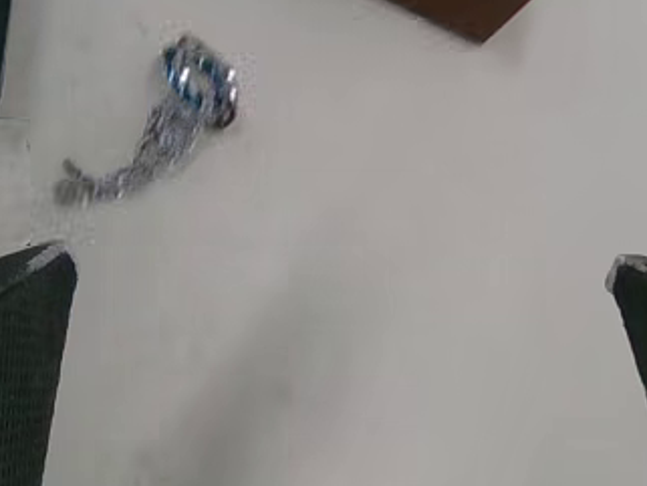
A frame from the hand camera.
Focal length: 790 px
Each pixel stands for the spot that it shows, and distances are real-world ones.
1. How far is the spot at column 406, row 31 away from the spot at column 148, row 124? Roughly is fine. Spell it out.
Ninety-three millimetres.
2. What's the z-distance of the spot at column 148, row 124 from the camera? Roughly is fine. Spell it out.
One hundred ninety-five millimetres.
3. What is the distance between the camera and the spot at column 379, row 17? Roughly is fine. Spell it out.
Two hundred forty-two millimetres.
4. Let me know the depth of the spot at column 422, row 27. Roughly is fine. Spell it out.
Two hundred forty-eight millimetres.
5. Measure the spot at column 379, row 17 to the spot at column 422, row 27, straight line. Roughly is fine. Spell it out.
Fifteen millimetres.
